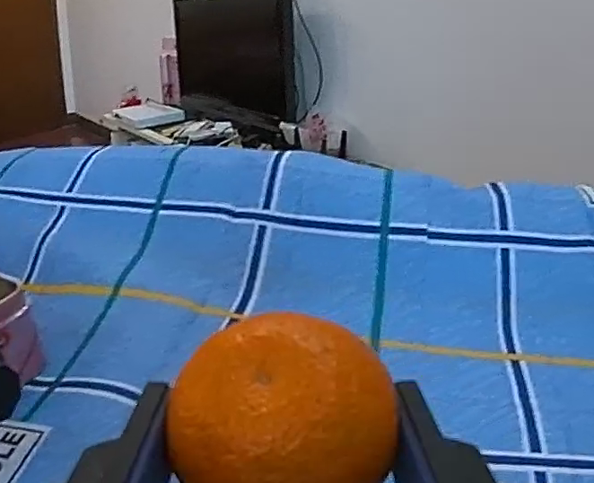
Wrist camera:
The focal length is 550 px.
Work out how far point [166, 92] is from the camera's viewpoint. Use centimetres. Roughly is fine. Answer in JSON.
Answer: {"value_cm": 255}
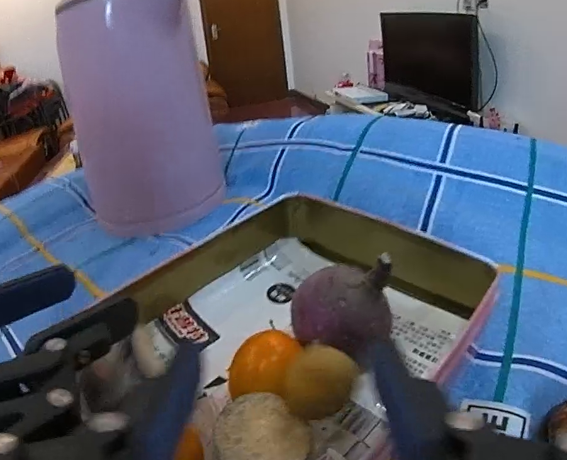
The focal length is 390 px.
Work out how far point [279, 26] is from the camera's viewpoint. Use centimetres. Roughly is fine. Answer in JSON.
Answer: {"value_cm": 403}
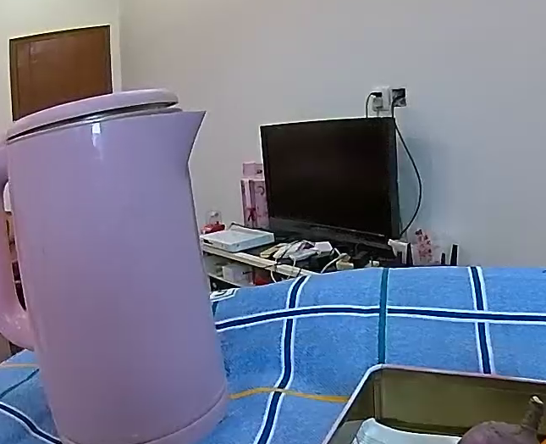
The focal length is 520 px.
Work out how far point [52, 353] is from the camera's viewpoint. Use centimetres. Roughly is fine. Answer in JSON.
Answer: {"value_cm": 31}
